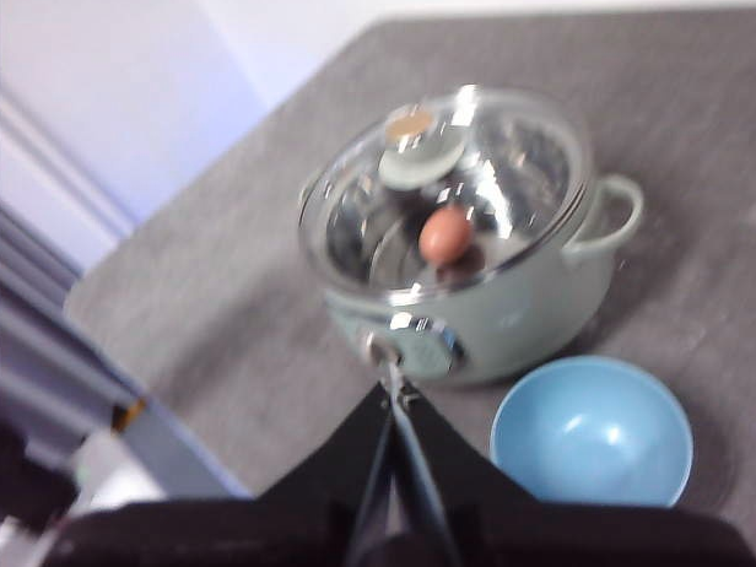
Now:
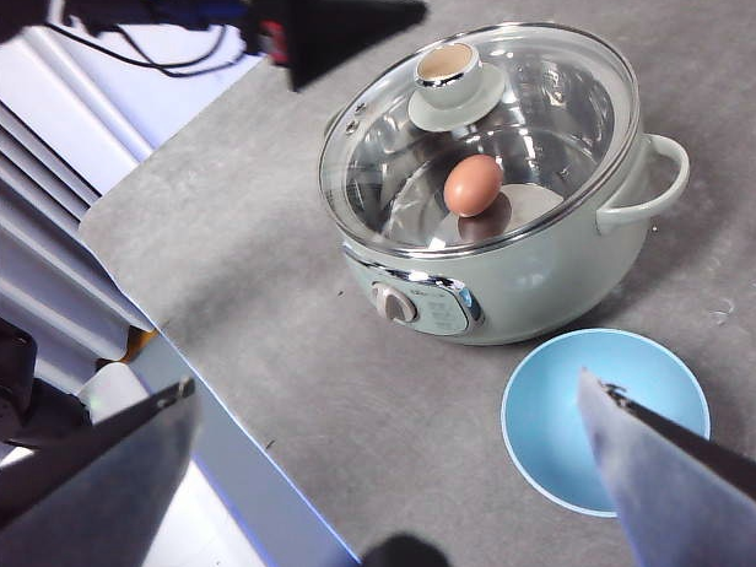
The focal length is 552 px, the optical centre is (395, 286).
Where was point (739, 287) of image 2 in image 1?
[707, 314]
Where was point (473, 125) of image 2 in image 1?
[442, 182]
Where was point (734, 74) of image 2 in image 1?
[679, 122]
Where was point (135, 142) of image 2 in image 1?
[118, 220]
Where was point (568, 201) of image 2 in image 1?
[534, 241]
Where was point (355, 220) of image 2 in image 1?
[337, 274]
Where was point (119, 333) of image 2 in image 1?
[105, 409]
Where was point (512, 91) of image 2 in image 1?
[474, 148]
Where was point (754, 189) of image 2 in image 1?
[708, 224]
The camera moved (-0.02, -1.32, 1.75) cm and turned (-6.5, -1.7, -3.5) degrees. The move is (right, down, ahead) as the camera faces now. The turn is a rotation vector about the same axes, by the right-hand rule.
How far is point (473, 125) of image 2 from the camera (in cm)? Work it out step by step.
In image 1: (442, 182)
Lens distortion: small
Corrected for the turn = (442, 182) rotated by (6.5, 1.7, 3.5) degrees = (469, 119)
Disparity in y = 119 - 125 = -6 px, too small to triangulate
Estimated depth: about 49.0 cm
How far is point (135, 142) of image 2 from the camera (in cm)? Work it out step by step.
In image 1: (118, 220)
Lens distortion: small
Corrected for the turn = (118, 220) rotated by (6.5, 1.7, 3.5) degrees = (139, 140)
Disparity in x = 139 - 135 = 4 px, too small to triangulate
Estimated depth: about 145.7 cm
